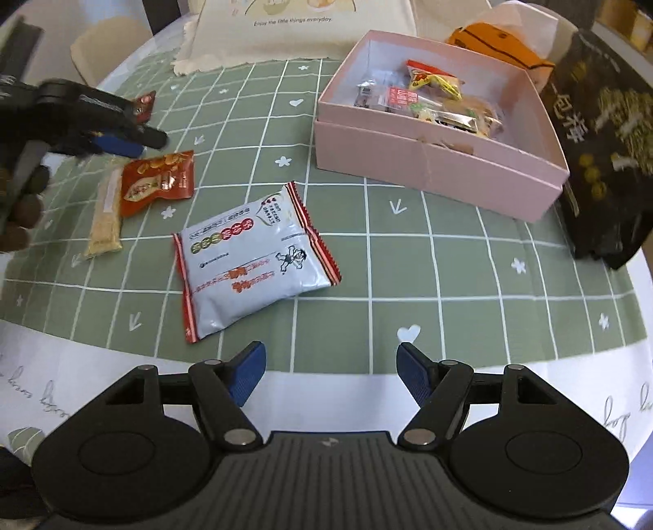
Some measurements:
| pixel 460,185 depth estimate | 21.4 cm |
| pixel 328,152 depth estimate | 22.7 cm |
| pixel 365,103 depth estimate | 27.4 cm |
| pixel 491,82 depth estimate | 27.5 cm |
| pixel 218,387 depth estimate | 7.6 cm |
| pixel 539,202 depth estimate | 19.5 cm |
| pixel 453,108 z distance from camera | 24.5 cm |
